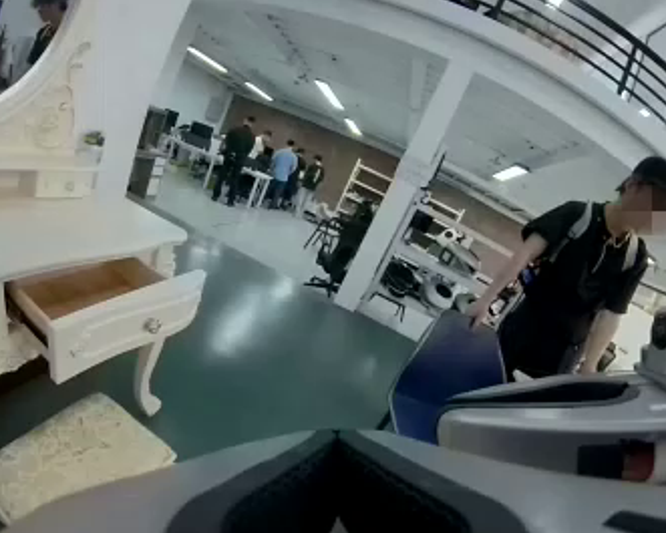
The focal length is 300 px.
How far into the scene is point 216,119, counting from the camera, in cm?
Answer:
532.8 cm.
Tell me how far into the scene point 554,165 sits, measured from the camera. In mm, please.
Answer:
3360 mm.
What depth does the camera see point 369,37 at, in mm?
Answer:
2484 mm.
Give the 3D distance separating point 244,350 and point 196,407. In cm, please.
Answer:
53.5 cm.
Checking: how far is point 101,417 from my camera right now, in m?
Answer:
0.527 m.
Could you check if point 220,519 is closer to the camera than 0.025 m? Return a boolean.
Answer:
False
